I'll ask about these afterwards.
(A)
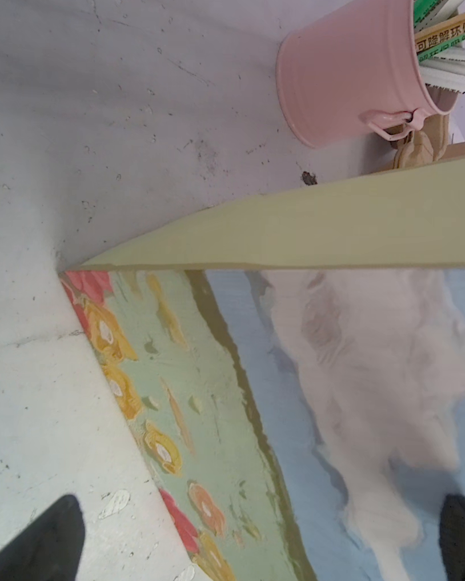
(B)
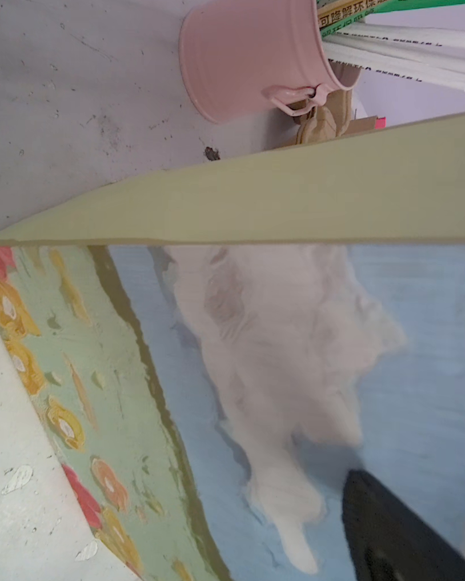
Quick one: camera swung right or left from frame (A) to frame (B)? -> right
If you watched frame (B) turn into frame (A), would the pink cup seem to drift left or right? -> right
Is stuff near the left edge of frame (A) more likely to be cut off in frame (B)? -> yes
